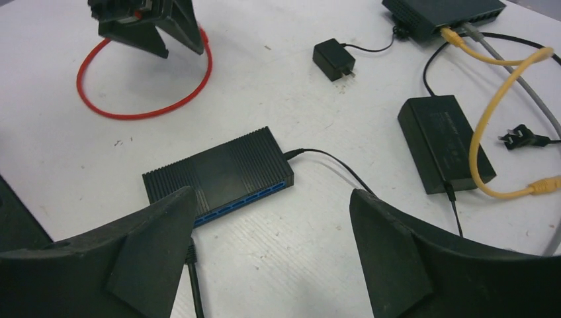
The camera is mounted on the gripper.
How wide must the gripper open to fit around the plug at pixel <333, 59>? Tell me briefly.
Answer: It's about 3.9 cm across.
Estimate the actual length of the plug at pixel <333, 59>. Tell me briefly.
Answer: It measures roughly 5.6 cm.
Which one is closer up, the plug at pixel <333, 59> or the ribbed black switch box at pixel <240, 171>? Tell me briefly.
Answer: the ribbed black switch box
